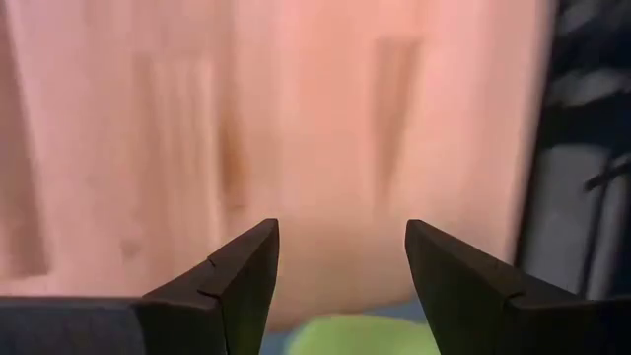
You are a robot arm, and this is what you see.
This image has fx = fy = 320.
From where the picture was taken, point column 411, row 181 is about 22.6 cm away.
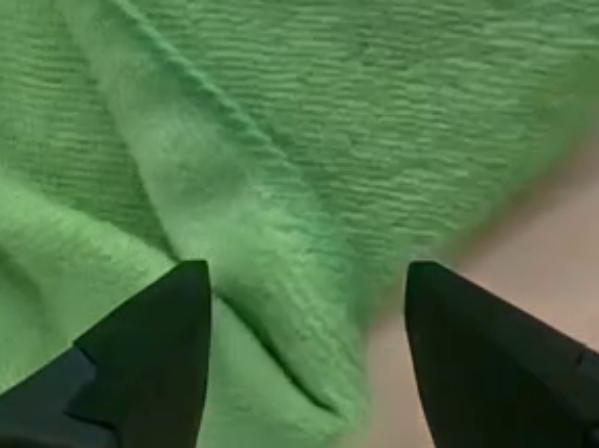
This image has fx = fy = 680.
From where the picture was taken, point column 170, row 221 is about 12.0 cm away.
